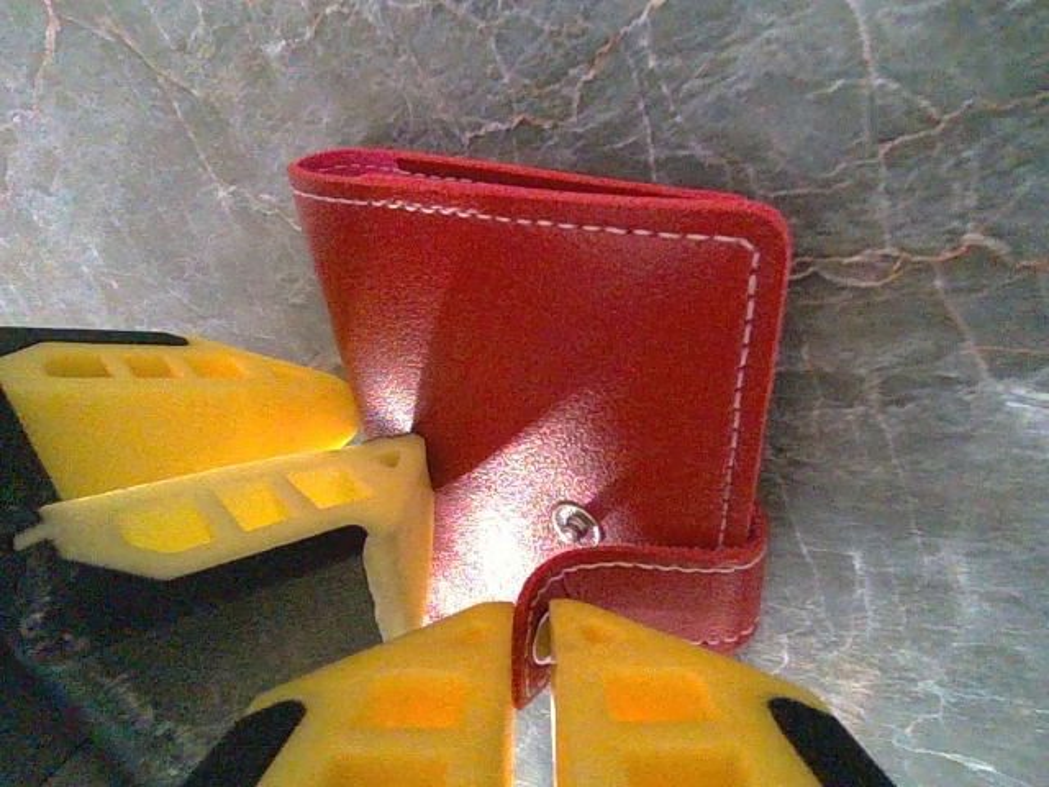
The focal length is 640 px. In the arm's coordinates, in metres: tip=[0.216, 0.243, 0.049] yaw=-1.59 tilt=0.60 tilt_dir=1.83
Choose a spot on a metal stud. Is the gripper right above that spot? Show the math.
Metal stud: at (572, 522)
Where the gripper would land: (566, 584)
Error right in the picture ≈ -0.004 m
Error up in the picture ≈ 0.004 m
Picture right, in the arm's axes = (cos(yaw), sin(yaw)) = (cos(-1.59), sin(-1.59)) = (-0.019, -1.000)
Picture up, in the arm's axes = (-sin(yaw), cos(yaw)) = (1.000, -0.019)
Move = error right × picture right + error up × picture up = -0.004 × (-0.019, -1.000) + 0.004 × (1.000, -0.019) = (0.004, 0.004) m
Goal = tip + move = (0.216, 0.243) + (0.004, 0.004) = (0.220, 0.247) m
Length of the move = √(0.004² + 0.004²) = 0.006 m
Lined up (within 0.02 m)? 0.006 < 0.02, so yes
